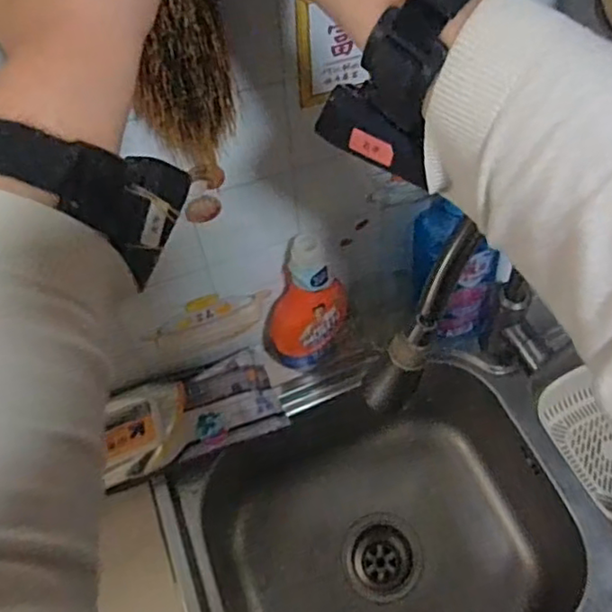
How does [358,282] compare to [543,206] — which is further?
[358,282]

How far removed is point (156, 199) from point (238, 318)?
42.2 centimetres

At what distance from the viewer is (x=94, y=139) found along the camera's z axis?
0.871 feet

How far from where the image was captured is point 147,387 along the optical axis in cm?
74.8

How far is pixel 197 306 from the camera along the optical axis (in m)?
0.690

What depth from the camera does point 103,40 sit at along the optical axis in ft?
0.865

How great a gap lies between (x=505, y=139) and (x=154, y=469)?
22.32 inches

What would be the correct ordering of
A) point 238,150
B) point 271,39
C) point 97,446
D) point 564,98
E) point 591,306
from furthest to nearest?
point 238,150
point 271,39
point 97,446
point 591,306
point 564,98

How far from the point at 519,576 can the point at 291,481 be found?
0.328 meters

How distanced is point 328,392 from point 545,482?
0.287 metres

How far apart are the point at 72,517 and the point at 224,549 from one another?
61.5 centimetres

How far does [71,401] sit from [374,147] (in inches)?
6.93

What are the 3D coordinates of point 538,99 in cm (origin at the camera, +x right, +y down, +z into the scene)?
(9.3, -8.2, 23.3)

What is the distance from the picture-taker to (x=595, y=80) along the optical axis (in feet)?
0.755

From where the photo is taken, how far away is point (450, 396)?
0.904 metres

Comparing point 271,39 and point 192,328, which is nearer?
point 271,39

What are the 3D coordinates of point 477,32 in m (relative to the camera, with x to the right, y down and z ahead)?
(0.070, -0.111, 0.238)

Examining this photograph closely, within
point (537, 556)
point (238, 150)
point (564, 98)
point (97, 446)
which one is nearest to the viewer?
point (564, 98)

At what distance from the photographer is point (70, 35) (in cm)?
25.7

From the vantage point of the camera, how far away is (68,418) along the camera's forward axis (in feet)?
0.860

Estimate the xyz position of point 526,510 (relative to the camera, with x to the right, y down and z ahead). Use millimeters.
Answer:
(287, 261, 796)

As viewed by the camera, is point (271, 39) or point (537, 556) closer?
point (271, 39)

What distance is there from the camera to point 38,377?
0.248 meters
